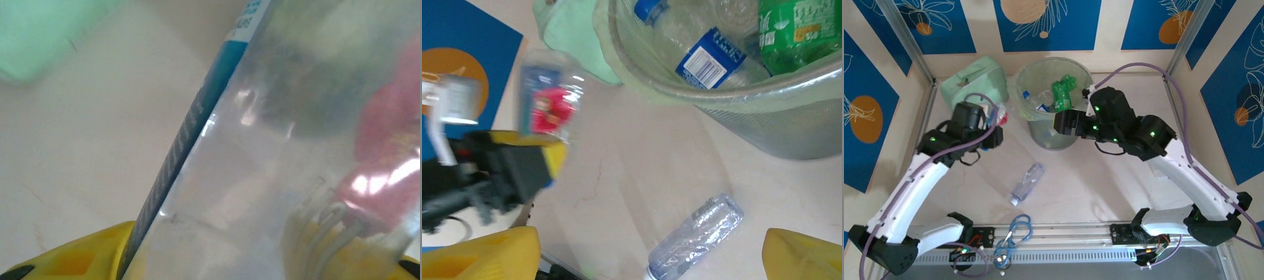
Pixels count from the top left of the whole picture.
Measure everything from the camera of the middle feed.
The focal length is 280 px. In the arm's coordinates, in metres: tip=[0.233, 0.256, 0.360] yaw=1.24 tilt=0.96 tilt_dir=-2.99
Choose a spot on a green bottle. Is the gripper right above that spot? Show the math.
Green bottle: pixel (799, 14)
Going straight down, the gripper lands at: (797, 242)
Offset right in the picture ≈ 0.057 m
Offset up in the picture ≈ 0.153 m
Picture right, in the arm's axes = (cos(yaw), sin(yaw)) = (cos(1.24), sin(1.24)) = (0.325, 0.946)
Picture up, in the arm's axes = (-sin(yaw), cos(yaw)) = (-0.946, 0.325)
Move = offset right * picture right + offset up * picture up = 0.057 * (0.325, 0.946) + 0.153 * (-0.946, 0.325) = (-0.126, 0.104) m
Target = tip + move = (0.233, 0.256) + (-0.126, 0.104) = (0.107, 0.360) m
Length of the move = sqrt((-0.126)^2 + 0.104^2) = 0.163 m
Lined up (within 0.02 m)? 0.163 >= 0.02, so no
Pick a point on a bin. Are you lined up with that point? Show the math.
Bin: pixel (791, 124)
Going straight down, the gripper lands at: (797, 242)
Offset right in the picture ≈ 0.033 m (as if seen from straight overhead; perspective puts the point's pixel left of the landing spot)
Offset up in the picture ≈ 0.098 m
Picture right, in the arm's axes = (cos(yaw), sin(yaw)) = (cos(1.24), sin(1.24)) = (0.325, 0.946)
Picture up, in the arm's axes = (-sin(yaw), cos(yaw)) = (-0.946, 0.325)
Move = offset right * picture right + offset up * picture up = 0.033 * (0.325, 0.946) + 0.098 * (-0.946, 0.325) = (-0.082, 0.063) m
Target = tip + move = (0.233, 0.256) + (-0.082, 0.063) = (0.151, 0.319) m
Length of the move = sqrt((-0.082)^2 + 0.063^2) = 0.103 m
Lined up (within 0.02 m)? 0.103 >= 0.02, so no
